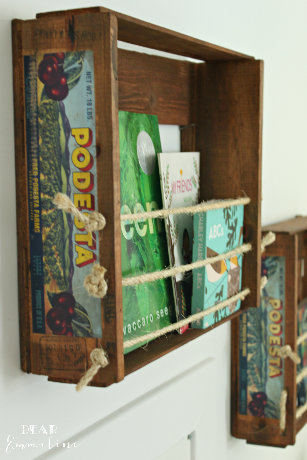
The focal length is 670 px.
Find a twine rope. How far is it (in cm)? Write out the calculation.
Position in the image: (104, 357)
Opposite edges: (77, 384), (248, 289)
Size in pixels = sqrt((248 - 77)^2 + (384 - 289)^2) = 196 px
Real size: about 20.6 cm
Depth = focal length * real size / size in pixels = 670 * 20.6 / 196 = 70.4 cm
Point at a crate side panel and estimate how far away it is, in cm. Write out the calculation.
Position in the image: (107, 169)
Opposite edges: (84, 16), (104, 384)
Size in pixels = sqrt((104 - 84)^2 + (384 - 16)^2) = 369 px
Real size: about 36.4 cm
Depth = focal length * real size / size in pixels = 670 * 36.4 / 369 = 66.1 cm
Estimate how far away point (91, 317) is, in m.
0.68
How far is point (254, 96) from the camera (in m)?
0.93
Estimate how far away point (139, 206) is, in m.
0.80
